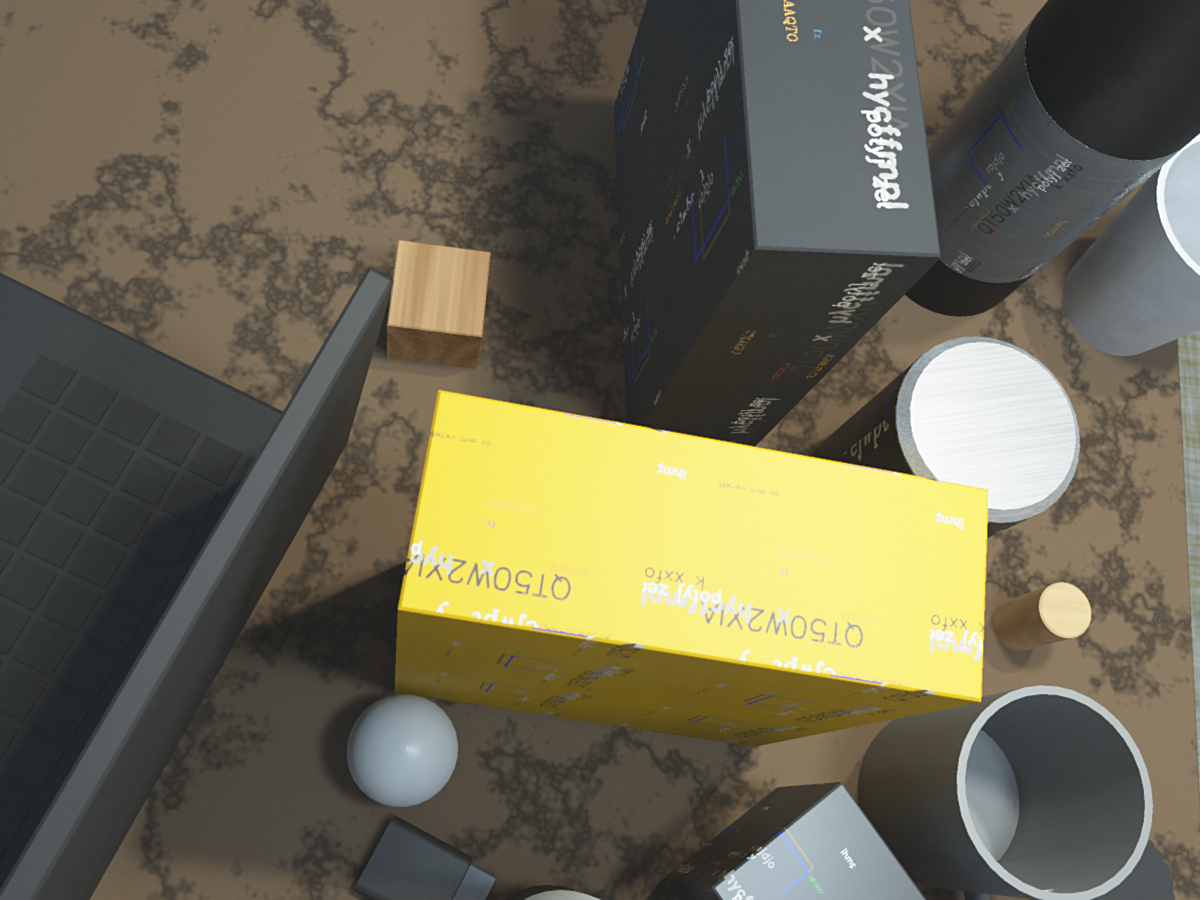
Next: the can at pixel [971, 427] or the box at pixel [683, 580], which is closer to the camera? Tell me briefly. The box.
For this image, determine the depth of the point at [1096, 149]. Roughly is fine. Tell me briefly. Around 0.45 m.
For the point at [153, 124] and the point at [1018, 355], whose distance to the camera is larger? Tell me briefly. the point at [153, 124]
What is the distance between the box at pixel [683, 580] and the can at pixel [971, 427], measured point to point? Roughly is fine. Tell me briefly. Somewhere around 0.19 m.
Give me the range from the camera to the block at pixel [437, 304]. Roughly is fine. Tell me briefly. 0.51 m, roughly.
